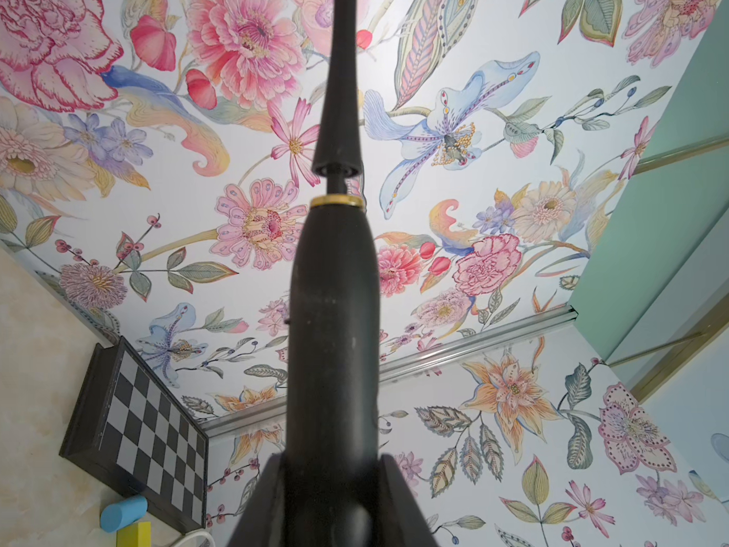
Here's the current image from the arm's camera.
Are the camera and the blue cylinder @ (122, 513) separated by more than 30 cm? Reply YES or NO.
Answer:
YES.
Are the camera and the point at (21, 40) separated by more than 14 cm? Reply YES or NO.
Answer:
YES.
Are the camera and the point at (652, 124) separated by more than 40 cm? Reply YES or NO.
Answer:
YES.
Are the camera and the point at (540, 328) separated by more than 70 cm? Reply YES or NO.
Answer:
YES.
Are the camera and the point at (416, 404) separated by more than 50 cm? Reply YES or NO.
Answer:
YES.
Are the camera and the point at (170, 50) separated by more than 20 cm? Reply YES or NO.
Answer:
YES.
